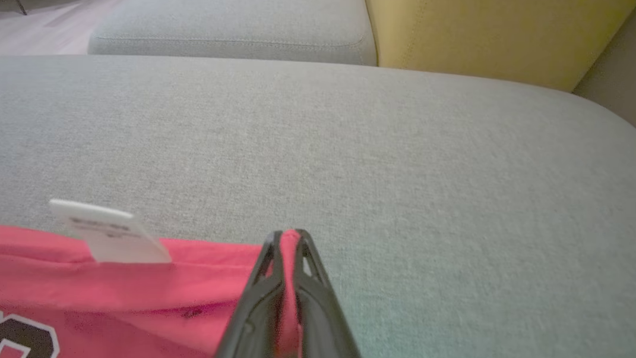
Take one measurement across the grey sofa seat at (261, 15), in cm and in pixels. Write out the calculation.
Actual span ≈ 49.8 cm
Opposite edges: (114, 10), (369, 20)
Span in the image = √((369 − 114)² + (20 − 10)²) = 255 px
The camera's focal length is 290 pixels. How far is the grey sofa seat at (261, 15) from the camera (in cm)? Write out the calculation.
Distance from the camera = focal length × actual span ÷ span in the image = 290 × 49.8 ÷ 255 = 56.6 cm
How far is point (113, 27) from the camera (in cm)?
53.1
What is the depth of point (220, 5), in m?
0.541
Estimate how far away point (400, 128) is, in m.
0.264
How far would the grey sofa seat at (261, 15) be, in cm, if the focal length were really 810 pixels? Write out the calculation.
Distance from the camera = focal length × actual span ÷ span in the image = 810 × 49.8 ÷ 255 = 158.2 cm
